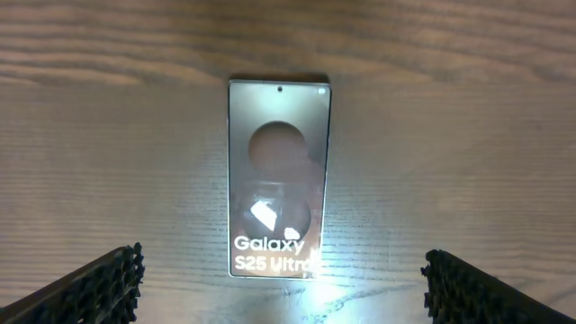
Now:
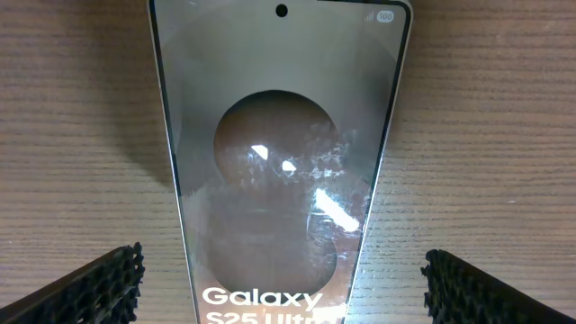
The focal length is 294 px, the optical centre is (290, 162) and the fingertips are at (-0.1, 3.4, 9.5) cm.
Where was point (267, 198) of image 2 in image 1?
[273, 177]
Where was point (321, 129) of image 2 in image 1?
[298, 139]
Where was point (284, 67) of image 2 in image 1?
[280, 113]
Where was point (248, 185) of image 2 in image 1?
[264, 170]
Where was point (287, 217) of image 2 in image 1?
[283, 187]
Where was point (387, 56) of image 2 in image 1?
[324, 107]
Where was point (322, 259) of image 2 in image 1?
[303, 215]
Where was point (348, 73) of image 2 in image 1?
[308, 114]
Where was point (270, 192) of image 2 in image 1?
[275, 173]
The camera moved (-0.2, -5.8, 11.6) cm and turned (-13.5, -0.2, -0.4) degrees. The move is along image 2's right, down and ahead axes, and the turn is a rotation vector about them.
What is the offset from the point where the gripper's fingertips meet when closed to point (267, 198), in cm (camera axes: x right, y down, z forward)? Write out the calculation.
In image 1: (273, 177)
Lens distortion: small
Corrected for the turn = (273, 177) rotated by (13.5, 0.2, 0.4) degrees = (274, 107)
Shift in y = 107 - 198 = -91 px
Pixels from centre = 107 - 162 = -55 px
Depth = (focal length * move down - pixels from centre * move ahead) / shift = (294 * (-5.8) - (-55) * 11.6) / (-91) = (-1705.2 - (-638)) / (-91) = -1067.2 / (-91) = 11.7 cm
Right of the camera = (x - centre x) * depth / focal length = (267 - 290) * 11.7 / 294 = -0.9 cm
Down from the camera = (y - centre y) * depth / focal length = (198 - 162) * 11.7 / 294 = 1.4 cm
Offset = (right, down, depth) - fingertips = (-0.9, 1.4, 11.7) - (-0.1, 3.4, 9.5) = (-0.8, -2.0, 2.2) cm
Between the fingers? no
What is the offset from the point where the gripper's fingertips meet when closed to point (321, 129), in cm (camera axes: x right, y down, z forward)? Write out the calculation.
In image 1: (298, 139)
Lens distortion: small
Corrected for the turn = (298, 139) rotated by (13.5, 0.2, 0.4) degrees = (300, 67)
Shift in y = 67 - 129 = -62 px
Pixels from centre = 67 - 162 = -95 px
Depth = (focal length * move down - pixels from centre * move ahead) / shift = (294 * (-5.8) - (-95) * 11.6) / (-62) = (-1705.2 - (-1102)) / (-62) = -603.2 / (-62) = 9.7 cm
Right of the camera = (x - centre x) * depth / focal length = (321 - 290) * 9.7 / 294 = 1.0 cm
Down from the camera = (y - centre y) * depth / focal length = (129 - 162) * 9.7 / 294 = -1.1 cm
Offset = (right, down, depth) - fingertips = (1.0, -1.1, 9.7) - (-0.1, 3.4, 9.5) = (1.1, -4.5, 0.2) cm
Between the fingers? no
